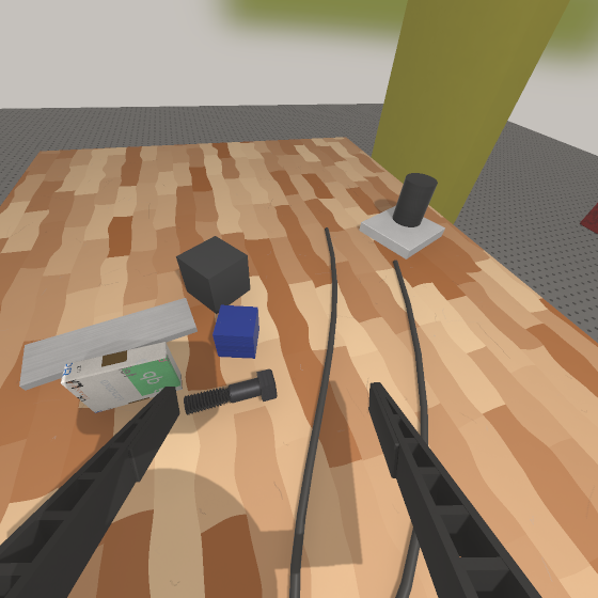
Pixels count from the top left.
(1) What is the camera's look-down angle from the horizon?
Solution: 47 degrees
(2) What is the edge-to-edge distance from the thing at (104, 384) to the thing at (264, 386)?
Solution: 0.4 inches
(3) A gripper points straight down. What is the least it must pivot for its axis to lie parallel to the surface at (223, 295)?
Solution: 0 degrees
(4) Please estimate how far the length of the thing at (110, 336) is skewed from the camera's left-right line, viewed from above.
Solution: 28 degrees
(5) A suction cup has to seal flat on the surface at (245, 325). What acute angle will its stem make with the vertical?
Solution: 0 degrees
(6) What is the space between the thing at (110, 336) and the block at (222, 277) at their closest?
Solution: 0.3 inches
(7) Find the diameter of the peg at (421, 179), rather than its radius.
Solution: 1.3 inches
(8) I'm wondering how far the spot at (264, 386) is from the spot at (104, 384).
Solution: 3.5 inches
